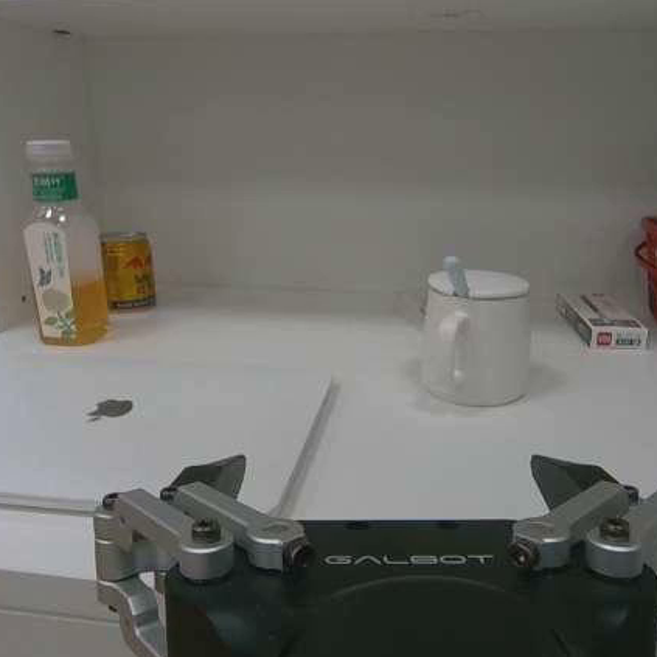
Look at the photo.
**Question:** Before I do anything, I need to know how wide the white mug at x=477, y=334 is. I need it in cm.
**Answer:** ~8.5 cm.

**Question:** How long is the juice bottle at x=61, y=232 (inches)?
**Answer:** ~7.9 in.

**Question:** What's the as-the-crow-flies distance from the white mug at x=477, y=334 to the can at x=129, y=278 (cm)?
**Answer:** ~43.8 cm.

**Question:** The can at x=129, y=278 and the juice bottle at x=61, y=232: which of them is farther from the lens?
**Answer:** The can.

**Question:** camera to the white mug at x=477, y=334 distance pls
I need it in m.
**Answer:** ~0.477 m.

